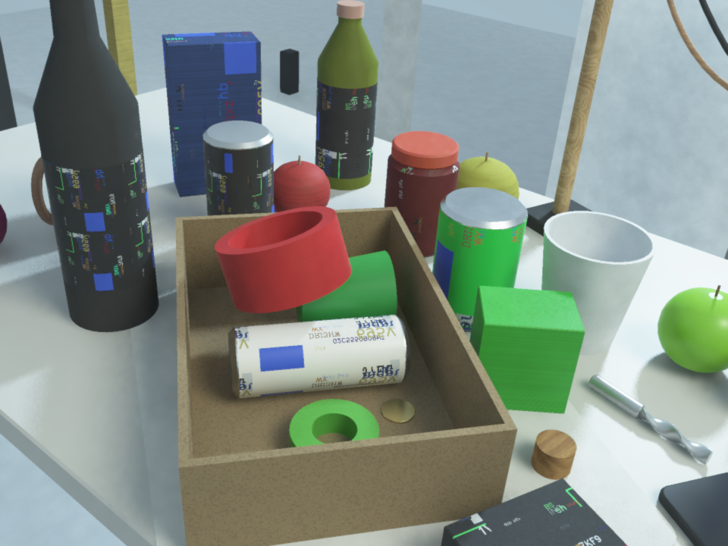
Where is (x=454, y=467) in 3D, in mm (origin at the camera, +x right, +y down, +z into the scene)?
(56, 119, 469)

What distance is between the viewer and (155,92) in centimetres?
116.9

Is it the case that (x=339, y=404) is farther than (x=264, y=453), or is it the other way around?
(x=339, y=404)

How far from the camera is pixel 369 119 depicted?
0.88 metres

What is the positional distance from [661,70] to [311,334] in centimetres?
167.7

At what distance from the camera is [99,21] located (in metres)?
4.67

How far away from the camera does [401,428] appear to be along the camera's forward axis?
0.56 m

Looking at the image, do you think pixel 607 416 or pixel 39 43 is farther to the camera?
pixel 39 43

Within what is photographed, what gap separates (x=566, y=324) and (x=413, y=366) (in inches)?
5.25

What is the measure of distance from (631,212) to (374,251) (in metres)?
1.59

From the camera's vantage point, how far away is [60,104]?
547 mm

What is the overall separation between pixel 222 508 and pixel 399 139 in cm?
42.3

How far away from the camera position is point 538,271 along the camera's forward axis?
774 mm

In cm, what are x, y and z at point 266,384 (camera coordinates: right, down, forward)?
(-7.1, 8.2, 55.7)

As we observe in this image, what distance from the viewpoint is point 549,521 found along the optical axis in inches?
17.71

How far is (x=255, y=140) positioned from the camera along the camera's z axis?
706 millimetres

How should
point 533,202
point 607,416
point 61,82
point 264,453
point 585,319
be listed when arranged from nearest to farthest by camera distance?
point 264,453 → point 61,82 → point 607,416 → point 585,319 → point 533,202
